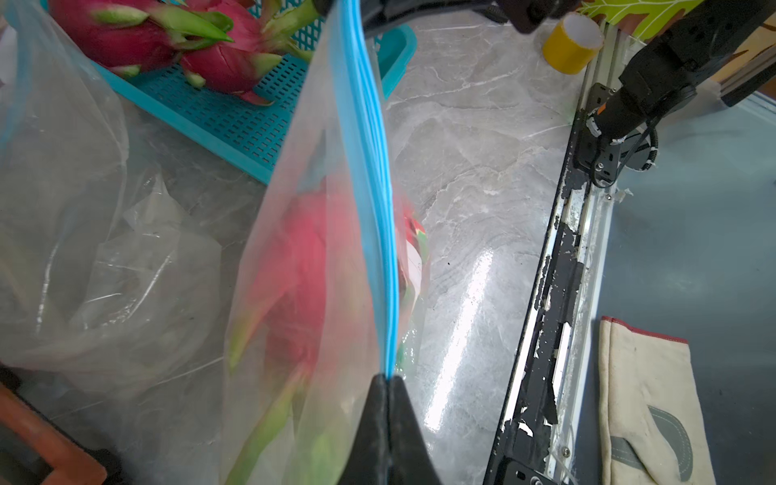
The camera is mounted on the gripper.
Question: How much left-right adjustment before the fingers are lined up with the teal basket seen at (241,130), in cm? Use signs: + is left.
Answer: +19.8

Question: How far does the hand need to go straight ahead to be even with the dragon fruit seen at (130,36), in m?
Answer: 0.259

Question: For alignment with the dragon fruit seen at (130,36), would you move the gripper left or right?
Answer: left

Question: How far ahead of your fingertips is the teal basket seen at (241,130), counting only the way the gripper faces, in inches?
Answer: 13.0

